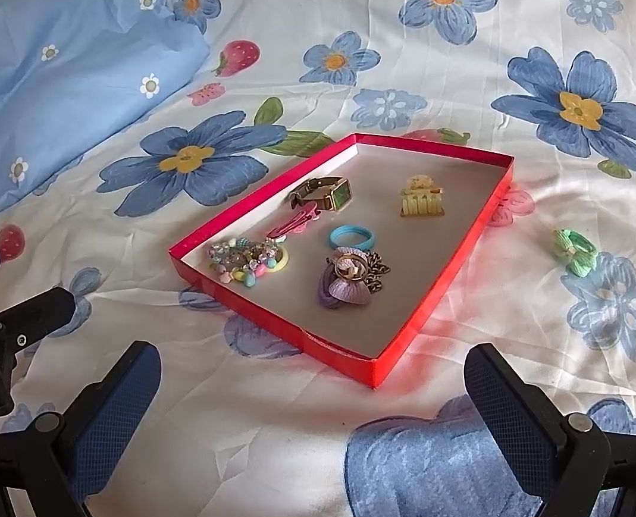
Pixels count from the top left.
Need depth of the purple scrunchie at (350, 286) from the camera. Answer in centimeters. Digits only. 25.2
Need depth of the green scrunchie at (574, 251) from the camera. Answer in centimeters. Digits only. 23.8
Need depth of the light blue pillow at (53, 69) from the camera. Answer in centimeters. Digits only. 56.3
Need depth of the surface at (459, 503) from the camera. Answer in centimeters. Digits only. 13.2
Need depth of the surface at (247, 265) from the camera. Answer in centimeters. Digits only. 29.4
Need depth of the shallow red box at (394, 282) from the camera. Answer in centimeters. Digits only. 26.6
